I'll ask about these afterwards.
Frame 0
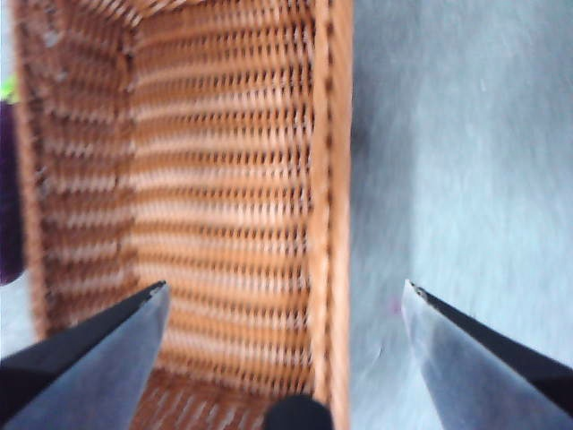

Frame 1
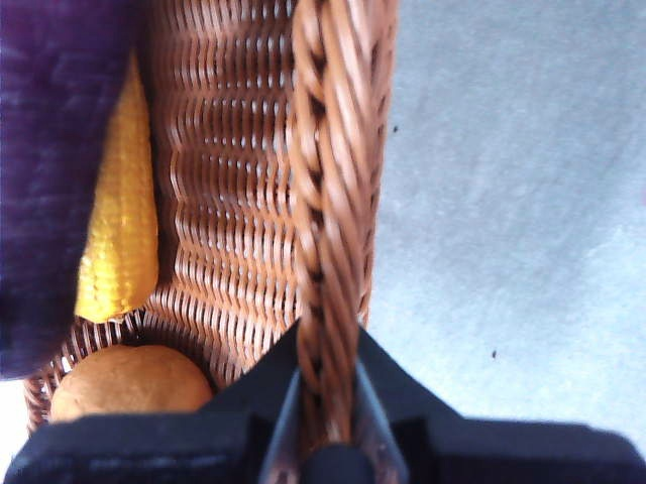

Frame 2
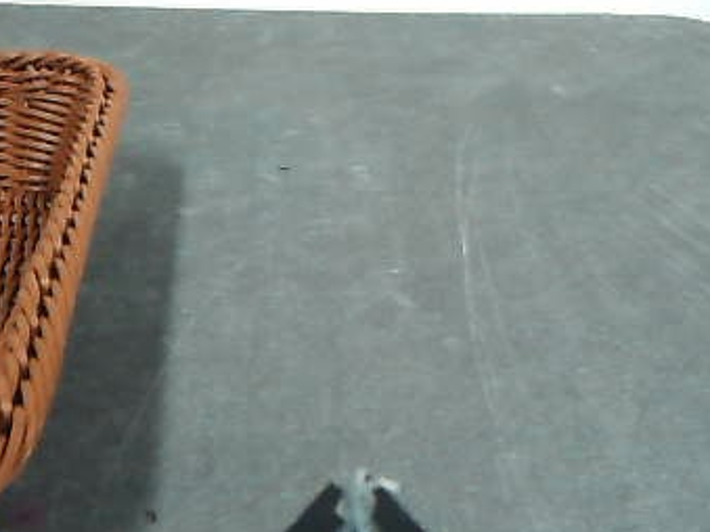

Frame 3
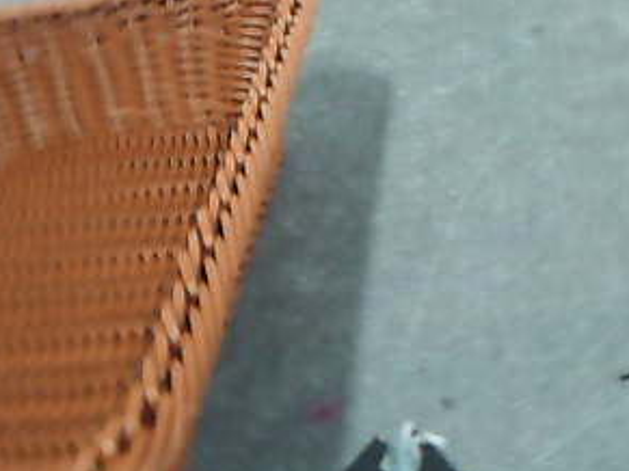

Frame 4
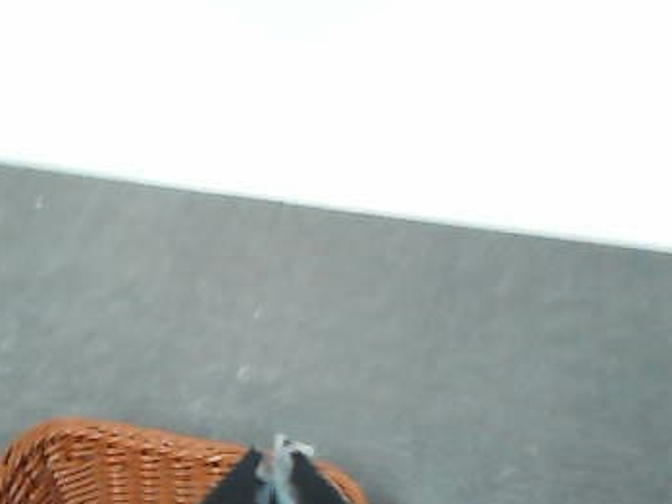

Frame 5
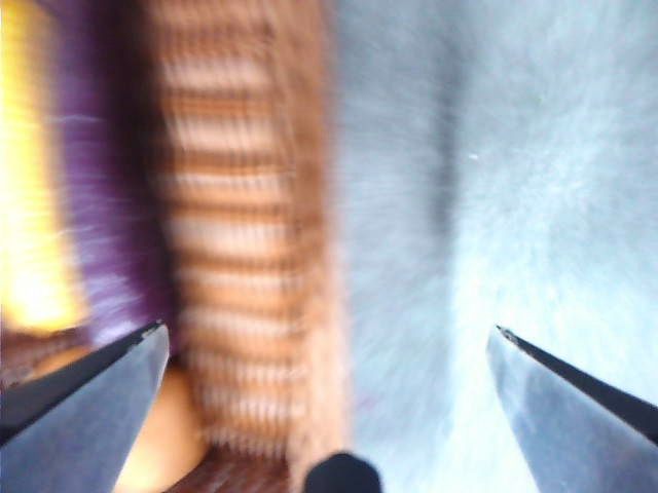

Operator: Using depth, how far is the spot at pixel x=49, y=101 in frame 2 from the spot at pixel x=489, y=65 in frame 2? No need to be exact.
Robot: 13in
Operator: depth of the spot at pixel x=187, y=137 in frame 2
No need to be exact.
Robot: 20in
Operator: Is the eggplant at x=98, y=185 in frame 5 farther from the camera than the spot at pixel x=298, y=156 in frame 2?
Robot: no
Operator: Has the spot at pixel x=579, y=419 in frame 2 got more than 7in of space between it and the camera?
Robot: yes
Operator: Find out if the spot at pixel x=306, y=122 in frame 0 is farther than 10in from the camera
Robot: no
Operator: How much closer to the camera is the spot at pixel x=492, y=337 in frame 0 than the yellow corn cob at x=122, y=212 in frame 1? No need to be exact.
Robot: 5in
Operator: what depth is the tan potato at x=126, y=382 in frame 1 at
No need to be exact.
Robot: 7in
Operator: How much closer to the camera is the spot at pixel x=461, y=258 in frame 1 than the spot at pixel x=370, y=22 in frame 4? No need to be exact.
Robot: 12in
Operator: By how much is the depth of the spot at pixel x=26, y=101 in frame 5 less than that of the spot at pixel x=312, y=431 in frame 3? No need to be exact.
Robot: 5in
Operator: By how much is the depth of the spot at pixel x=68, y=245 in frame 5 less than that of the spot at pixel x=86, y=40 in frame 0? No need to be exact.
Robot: 2in
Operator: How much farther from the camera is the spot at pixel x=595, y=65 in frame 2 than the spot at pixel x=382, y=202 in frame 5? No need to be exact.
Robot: 20in
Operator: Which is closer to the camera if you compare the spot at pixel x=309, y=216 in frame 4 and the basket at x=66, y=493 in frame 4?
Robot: the basket at x=66, y=493 in frame 4
